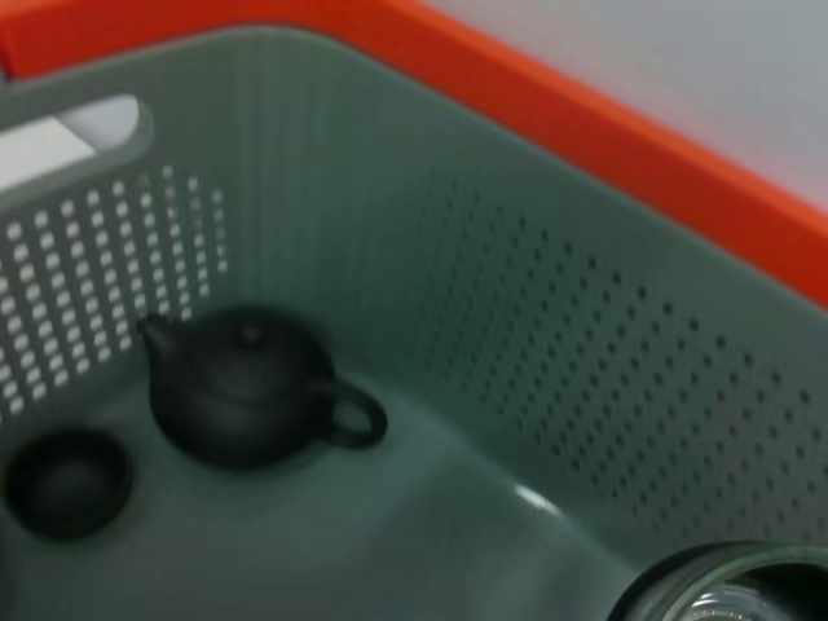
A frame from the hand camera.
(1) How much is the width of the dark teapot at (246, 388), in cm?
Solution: around 8cm
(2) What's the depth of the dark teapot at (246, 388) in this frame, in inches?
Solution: around 13in
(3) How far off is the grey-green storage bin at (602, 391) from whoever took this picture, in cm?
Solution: around 31cm
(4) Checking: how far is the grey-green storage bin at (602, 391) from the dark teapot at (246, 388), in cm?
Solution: around 14cm
